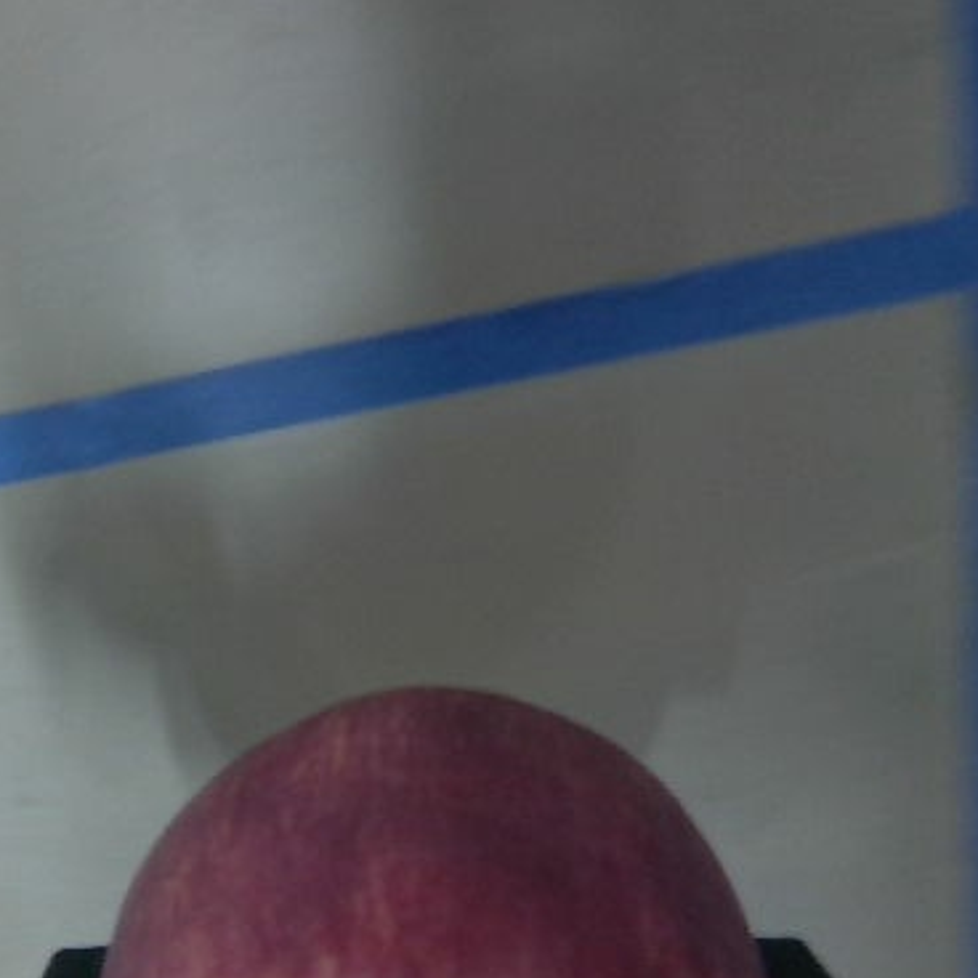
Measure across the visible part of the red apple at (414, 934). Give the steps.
True span ≈ 6.8 cm
Opposite edges: (115, 934), (750, 934)
Span in the image = 750 - 115 = 635 px
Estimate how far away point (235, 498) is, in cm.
17.2
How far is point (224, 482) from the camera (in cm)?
17.2
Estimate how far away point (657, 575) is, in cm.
17.0
